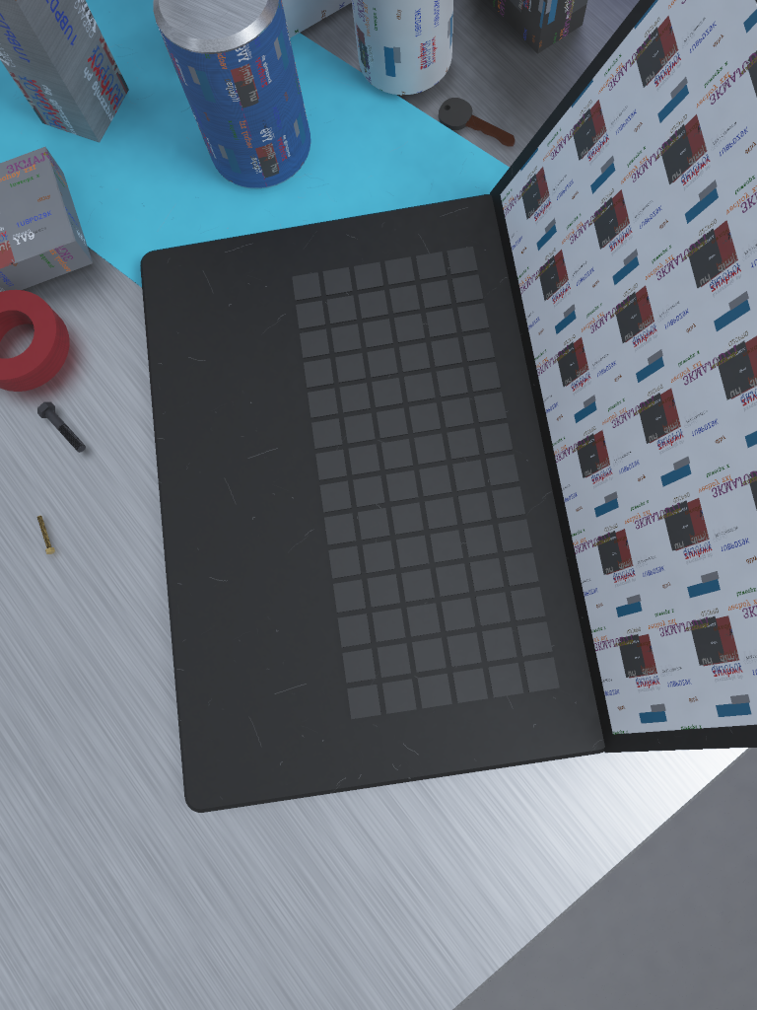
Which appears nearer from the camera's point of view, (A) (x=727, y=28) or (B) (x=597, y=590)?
(A) (x=727, y=28)

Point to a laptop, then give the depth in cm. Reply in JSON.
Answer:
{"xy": [477, 451], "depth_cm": 47.4}

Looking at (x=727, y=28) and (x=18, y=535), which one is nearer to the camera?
(x=727, y=28)

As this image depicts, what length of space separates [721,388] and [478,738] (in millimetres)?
212

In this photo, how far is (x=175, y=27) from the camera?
42.5 cm

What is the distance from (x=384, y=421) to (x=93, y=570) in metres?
0.190

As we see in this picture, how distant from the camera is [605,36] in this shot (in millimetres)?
552

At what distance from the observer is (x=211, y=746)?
1.460 ft

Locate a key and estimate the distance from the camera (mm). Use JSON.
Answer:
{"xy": [465, 118], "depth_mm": 540}

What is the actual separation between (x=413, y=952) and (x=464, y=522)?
0.734ft

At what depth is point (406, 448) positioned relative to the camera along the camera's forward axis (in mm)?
477

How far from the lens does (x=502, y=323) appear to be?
49.3 cm

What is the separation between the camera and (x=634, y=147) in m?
0.393

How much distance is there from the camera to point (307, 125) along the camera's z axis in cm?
52.4

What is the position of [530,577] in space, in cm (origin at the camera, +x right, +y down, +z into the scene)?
(8.3, 3.9, 45.5)

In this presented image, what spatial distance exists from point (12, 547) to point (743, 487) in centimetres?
39.7

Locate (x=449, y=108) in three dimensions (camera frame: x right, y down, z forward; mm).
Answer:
(46, -256, 542)

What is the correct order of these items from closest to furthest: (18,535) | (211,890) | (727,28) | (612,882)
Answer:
(727,28), (211,890), (18,535), (612,882)

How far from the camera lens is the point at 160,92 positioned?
0.562 metres
